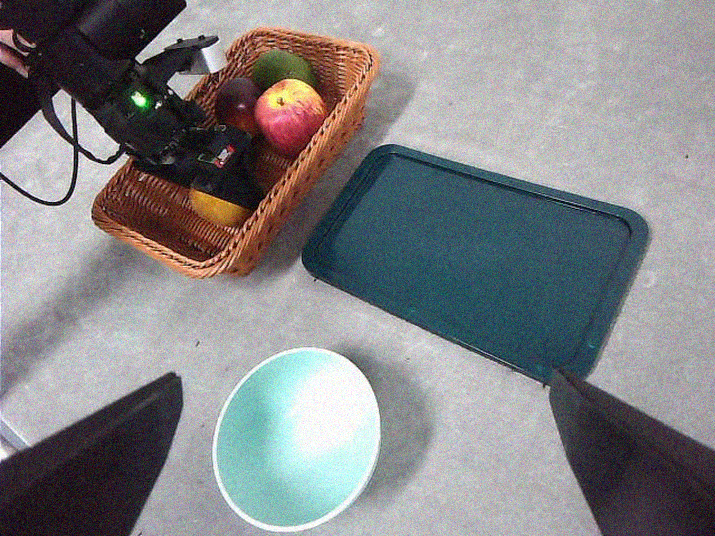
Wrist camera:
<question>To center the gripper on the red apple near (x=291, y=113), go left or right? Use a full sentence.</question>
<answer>Measured against the claw, the red apple near (x=291, y=113) lies left.</answer>
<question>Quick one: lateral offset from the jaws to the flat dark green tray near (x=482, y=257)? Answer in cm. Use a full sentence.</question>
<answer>The lateral offset of the flat dark green tray near (x=482, y=257) from the gripper fingertips is 9.9 cm right.</answer>
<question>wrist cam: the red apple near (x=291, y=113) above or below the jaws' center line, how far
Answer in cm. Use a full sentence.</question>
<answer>Seen from the wrist camera, the red apple near (x=291, y=113) sits off the gripper axis vertically, at 3.4 cm up.</answer>
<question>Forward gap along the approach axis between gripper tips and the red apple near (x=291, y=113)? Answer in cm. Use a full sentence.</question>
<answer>Counting only the direction the gripper points, the red apple near (x=291, y=113) is ahead of the jaw tips by 39.7 cm.</answer>
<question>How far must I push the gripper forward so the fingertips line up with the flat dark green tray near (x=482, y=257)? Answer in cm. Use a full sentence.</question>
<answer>Counting only the direction the gripper points, the flat dark green tray near (x=482, y=257) is ahead of the jaw tips by 30.1 cm.</answer>
